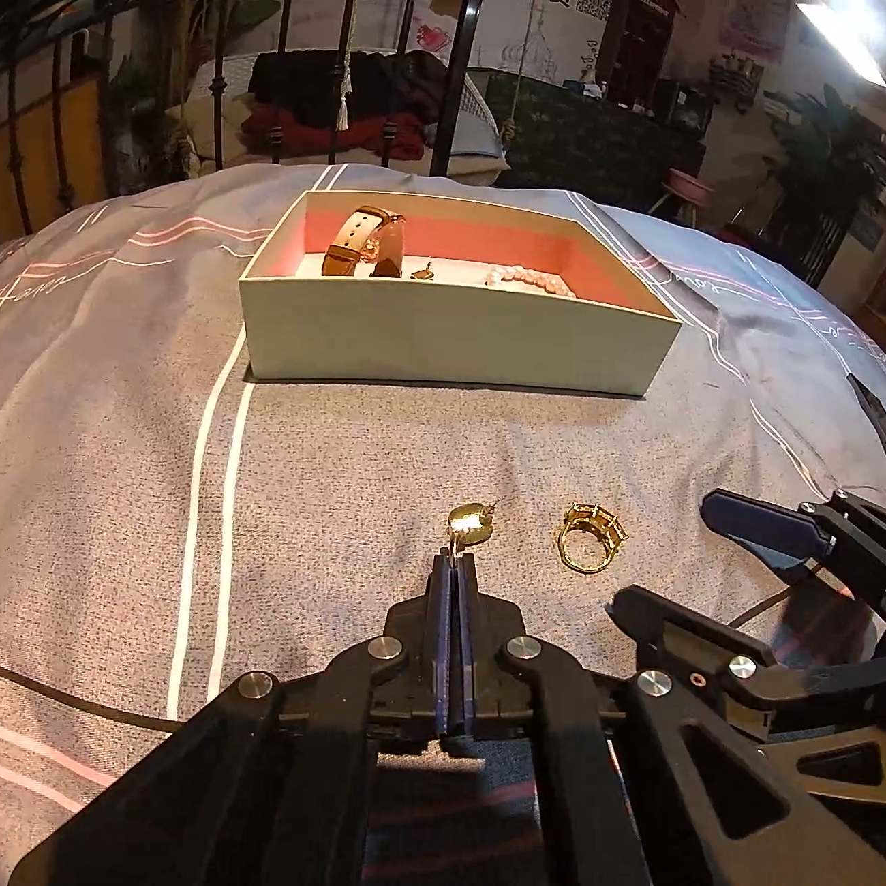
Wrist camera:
Please provide the camera-relative position of the gold heart earring as an (x, y, z) triple in centimeters, using the convention x right, y down, z forward.
(0.5, 2.1, 13.8)
xyz of the brown watch relative to the camera, in centimeters, axes x right, y down, z forward.
(-4.7, -10.3, 17.4)
